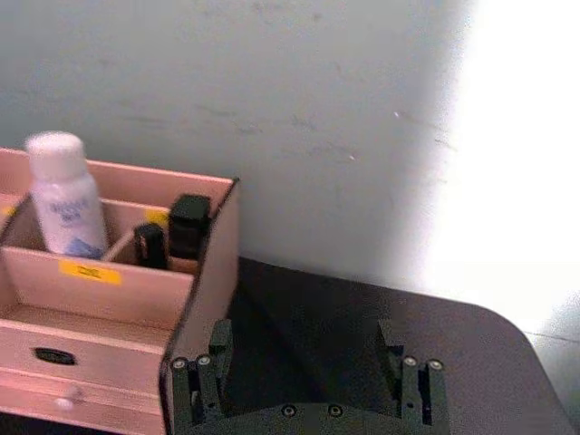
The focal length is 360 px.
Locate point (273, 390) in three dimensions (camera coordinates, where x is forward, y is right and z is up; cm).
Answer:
(30.7, -1.3, -14.9)

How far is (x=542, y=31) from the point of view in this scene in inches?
11.98

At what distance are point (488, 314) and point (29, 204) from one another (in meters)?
0.49

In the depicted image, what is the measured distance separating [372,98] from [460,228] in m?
0.18

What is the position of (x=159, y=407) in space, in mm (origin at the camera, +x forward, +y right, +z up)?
(267, -97, -143)

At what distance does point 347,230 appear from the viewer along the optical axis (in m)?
0.43

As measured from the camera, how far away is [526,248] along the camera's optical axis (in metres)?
0.41

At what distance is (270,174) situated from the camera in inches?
16.40

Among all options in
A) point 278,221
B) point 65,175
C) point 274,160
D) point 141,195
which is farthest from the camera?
point 278,221

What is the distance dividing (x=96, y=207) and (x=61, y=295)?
0.08 metres

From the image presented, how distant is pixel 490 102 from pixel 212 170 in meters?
0.30

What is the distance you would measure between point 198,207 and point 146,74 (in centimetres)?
19.8

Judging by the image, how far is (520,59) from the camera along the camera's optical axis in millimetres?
317

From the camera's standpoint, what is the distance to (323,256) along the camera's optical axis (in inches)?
18.09

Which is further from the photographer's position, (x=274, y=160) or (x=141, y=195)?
(x=274, y=160)

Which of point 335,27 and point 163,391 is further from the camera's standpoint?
point 335,27

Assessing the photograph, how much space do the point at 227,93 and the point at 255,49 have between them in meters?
0.05

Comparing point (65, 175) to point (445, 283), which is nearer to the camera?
point (65, 175)

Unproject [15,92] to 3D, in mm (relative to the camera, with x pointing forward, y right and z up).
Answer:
(425, -327, 150)

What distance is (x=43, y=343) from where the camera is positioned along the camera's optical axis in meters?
0.24

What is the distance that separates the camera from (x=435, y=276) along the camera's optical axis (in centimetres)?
44.4

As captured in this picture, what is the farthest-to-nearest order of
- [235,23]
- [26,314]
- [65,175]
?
[235,23] > [26,314] > [65,175]

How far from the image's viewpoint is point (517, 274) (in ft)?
1.39
